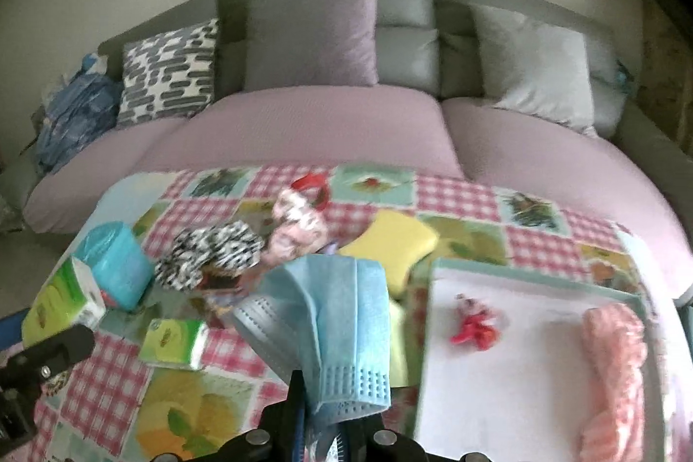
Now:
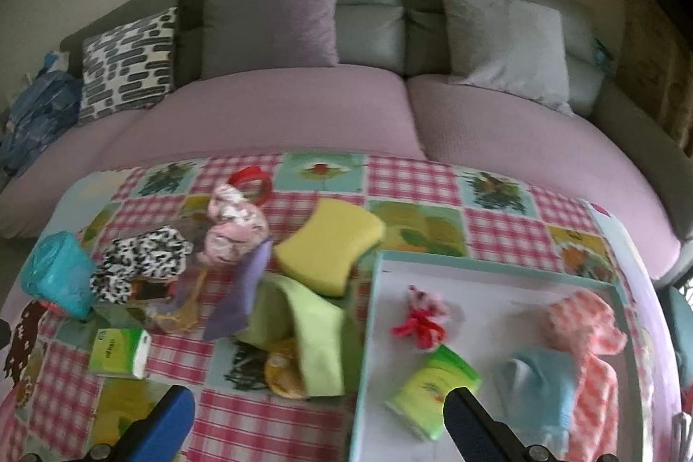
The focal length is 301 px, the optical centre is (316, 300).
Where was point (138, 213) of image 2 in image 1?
[190, 213]
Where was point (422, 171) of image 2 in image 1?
[465, 189]
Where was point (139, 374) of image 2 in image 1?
[195, 365]
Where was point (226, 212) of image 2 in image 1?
[290, 215]
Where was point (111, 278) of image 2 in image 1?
[182, 265]
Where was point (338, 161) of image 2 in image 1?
[388, 176]
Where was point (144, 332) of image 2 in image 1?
[202, 324]
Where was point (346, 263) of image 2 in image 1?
[405, 267]
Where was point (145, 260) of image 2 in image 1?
[221, 249]
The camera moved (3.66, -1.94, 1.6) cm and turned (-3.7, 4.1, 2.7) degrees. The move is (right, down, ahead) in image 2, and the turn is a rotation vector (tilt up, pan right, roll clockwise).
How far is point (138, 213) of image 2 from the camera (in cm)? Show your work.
Same point in image 1: (190, 213)
Lens distortion: too large to triangulate
Depth ≈ 37.0 cm
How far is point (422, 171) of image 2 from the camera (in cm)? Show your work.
Same point in image 1: (465, 189)
Lens distortion: too large to triangulate
Depth ≈ 36.2 cm
